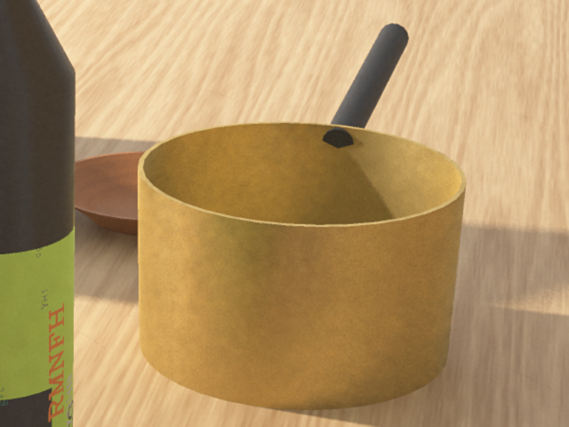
**What's the camera depth reading for the surface at <141, 326>?**
47.3 in

**distance camera the surface at <76, 326>**
49.0 in

**How far from the camera would you say the pot at pixel <300, 280> is?**
43.8 in

**What's the spatial distance between the pot at pixel <300, 280> and the surface at <141, 326>?**
5.3 in

**Range to the surface at <303, 327>?**
44.2 in

**What's the camera depth reading for the surface at <230, 370>?**
45.0 in

**The surface at <271, 379> is how far from the camera?**
44.8 in

